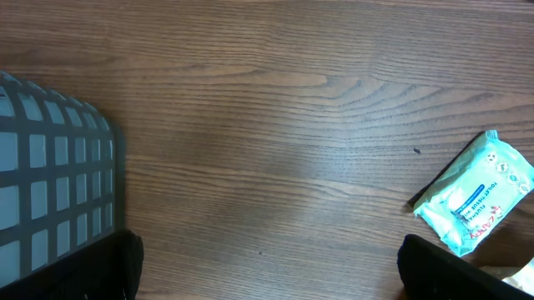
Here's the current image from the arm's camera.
How much do the fingers need to go left or right to get in line with the crinkly green-and-blue plastic packet? -> 21.7 cm to the right
Which direction, left or right, aligns the end effector with the grey grid basket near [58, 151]? -> Left
Determine if the end effector, advanced 20 cm along its pointing direction, would still be short of the grey grid basket. -> Nope
Approach-axis distance from fingertips to the crinkly green-and-blue plastic packet, please. -> 16.3 cm
